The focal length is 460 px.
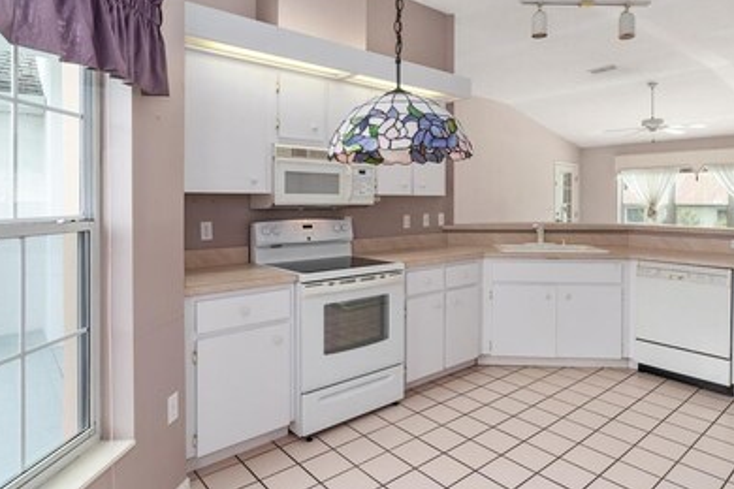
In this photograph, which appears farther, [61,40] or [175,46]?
[175,46]

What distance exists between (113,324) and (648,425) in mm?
2813

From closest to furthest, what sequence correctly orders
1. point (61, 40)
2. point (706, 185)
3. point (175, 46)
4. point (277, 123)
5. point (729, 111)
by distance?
point (61, 40), point (175, 46), point (277, 123), point (729, 111), point (706, 185)

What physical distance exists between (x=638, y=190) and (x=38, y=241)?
914cm

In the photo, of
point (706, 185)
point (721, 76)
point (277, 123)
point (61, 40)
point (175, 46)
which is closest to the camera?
point (61, 40)

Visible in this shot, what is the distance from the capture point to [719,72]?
15.7ft

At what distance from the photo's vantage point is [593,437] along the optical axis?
8.46 feet

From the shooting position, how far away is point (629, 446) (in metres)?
2.47

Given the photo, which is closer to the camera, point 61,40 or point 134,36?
point 61,40

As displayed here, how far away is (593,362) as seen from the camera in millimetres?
3578

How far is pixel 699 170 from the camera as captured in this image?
745 centimetres

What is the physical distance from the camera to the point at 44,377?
63.9 inches

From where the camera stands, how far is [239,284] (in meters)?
2.33

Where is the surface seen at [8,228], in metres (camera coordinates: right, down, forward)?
(-1.04, -0.06, 1.42)

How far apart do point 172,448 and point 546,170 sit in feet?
24.4

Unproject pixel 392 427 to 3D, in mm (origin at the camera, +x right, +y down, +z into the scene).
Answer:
(161, 1038, 2782)

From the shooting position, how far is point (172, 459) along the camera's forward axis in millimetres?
2125

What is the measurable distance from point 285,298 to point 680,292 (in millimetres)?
2742

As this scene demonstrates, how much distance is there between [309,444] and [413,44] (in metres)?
3.08

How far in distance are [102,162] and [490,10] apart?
3.39 metres

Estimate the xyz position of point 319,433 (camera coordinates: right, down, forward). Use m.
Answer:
(-0.25, 1.04, 2.73)

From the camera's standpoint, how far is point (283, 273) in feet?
8.40

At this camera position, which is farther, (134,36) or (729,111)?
(729,111)
